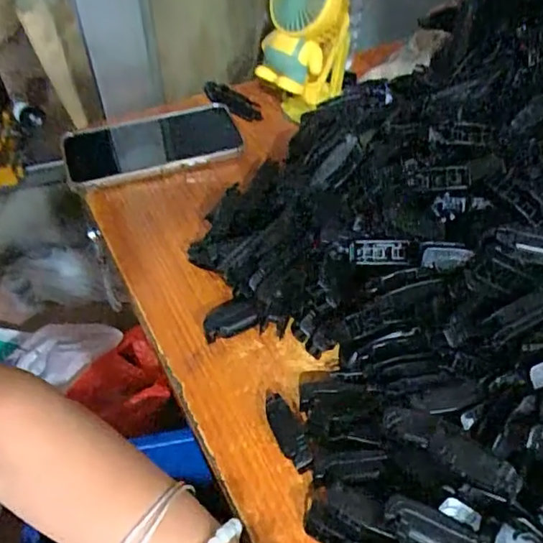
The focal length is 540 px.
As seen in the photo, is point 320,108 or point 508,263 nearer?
point 508,263

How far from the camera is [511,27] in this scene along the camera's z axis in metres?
0.498

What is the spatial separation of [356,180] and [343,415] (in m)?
0.171

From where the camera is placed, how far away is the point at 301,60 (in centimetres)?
48.1

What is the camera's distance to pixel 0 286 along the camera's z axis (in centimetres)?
116.6

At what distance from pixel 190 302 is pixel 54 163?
1.003 meters

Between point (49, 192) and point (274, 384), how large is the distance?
3.738ft

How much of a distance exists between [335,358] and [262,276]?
7.8 centimetres

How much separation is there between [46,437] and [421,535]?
20.0 cm

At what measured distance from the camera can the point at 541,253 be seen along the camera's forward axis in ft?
1.106

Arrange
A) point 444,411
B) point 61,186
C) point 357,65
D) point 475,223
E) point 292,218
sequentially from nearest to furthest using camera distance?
point 444,411
point 475,223
point 292,218
point 357,65
point 61,186

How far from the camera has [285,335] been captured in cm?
39.4

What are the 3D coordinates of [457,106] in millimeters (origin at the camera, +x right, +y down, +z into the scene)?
(150, -133, 438)

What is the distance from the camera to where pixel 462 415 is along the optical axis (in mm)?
321

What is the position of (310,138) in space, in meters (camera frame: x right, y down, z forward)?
(0.036, -0.123, 0.501)

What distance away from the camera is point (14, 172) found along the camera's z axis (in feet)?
4.115

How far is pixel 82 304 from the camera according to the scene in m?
1.098

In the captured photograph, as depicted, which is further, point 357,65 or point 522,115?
point 357,65

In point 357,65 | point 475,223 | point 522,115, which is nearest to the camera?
point 475,223

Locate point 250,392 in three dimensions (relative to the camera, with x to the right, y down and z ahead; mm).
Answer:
(-14, 82, 368)

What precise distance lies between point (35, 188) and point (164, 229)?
1.015m

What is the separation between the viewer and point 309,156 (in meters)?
0.457
